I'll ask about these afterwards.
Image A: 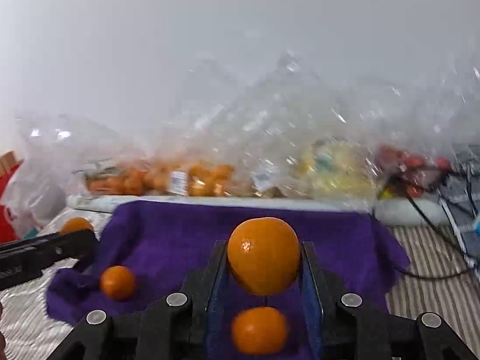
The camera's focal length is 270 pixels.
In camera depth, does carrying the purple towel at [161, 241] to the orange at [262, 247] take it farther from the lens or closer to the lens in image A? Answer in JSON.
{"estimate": "closer"}
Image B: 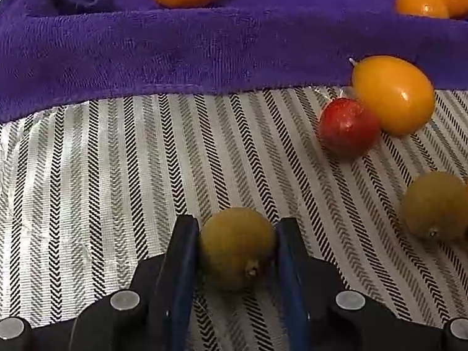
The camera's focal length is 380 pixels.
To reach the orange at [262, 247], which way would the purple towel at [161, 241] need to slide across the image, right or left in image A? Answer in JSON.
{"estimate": "right"}
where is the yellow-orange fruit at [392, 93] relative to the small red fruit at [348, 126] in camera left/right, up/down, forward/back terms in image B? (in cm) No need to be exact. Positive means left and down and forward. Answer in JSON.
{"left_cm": -2, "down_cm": -1, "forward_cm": 1}
